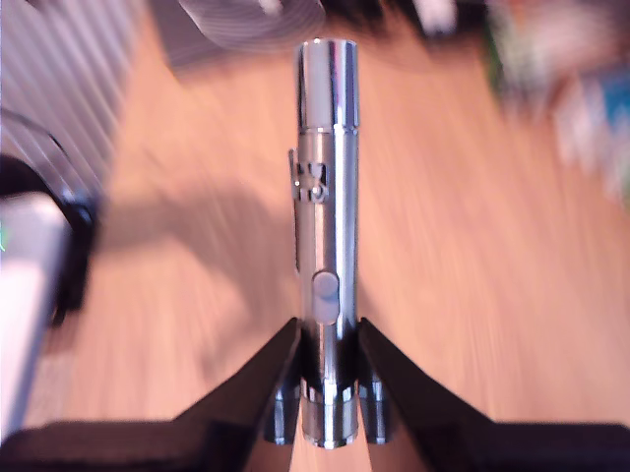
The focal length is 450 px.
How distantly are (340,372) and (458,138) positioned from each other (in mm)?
401

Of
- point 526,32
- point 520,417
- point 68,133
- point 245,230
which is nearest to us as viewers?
point 520,417

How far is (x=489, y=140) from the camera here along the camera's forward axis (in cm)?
46.4

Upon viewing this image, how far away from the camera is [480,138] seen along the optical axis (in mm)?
465

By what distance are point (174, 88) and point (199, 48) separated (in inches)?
2.71

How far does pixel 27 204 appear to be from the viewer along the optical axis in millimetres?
452

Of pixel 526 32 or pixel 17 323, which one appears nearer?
pixel 17 323

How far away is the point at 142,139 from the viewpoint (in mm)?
499

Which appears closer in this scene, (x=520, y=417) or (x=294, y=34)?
(x=520, y=417)

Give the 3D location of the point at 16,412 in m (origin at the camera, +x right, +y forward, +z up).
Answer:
(-0.231, 0.339, -0.134)

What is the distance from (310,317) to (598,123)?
1.404 feet

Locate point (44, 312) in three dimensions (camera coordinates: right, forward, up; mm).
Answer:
(-243, 397, -67)

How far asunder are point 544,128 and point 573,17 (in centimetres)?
13.5

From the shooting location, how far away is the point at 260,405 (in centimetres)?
8.3

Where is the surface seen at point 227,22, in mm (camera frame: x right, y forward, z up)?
(-125, 607, 289)

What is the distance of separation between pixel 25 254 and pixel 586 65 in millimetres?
560

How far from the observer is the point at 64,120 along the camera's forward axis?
1112 mm

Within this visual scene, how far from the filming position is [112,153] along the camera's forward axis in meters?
0.486

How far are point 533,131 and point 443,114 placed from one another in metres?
0.092

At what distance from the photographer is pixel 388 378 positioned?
9.4 centimetres

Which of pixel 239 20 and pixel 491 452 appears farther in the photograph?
pixel 239 20

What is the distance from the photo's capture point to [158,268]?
0.395 metres

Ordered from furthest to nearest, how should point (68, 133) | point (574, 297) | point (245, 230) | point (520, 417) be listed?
point (68, 133)
point (245, 230)
point (574, 297)
point (520, 417)
